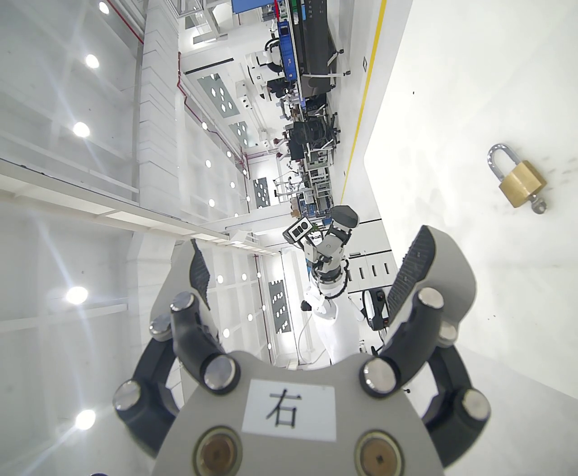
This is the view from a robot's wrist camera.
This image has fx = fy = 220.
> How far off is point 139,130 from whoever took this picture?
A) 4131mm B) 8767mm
A
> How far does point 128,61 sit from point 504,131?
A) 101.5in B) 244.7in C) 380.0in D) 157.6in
B
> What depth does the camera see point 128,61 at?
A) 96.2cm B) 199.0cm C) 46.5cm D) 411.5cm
D
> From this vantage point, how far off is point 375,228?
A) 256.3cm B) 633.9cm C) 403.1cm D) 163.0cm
A
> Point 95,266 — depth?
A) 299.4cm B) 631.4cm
A
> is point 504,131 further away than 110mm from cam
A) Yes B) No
A
